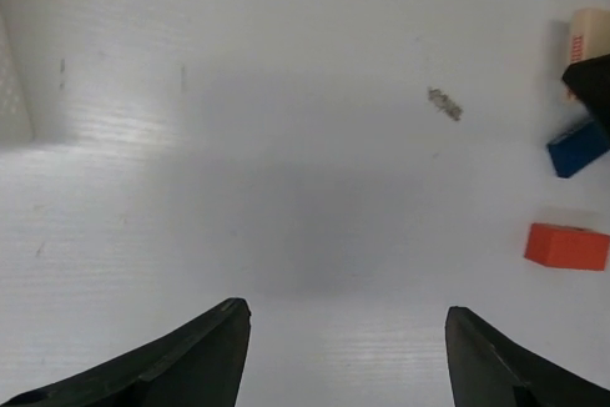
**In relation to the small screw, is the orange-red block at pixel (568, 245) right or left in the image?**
Right

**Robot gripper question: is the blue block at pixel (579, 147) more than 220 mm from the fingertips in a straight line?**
Yes

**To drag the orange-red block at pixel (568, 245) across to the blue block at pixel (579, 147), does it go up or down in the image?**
Up

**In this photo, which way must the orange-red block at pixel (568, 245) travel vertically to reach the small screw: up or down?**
Up

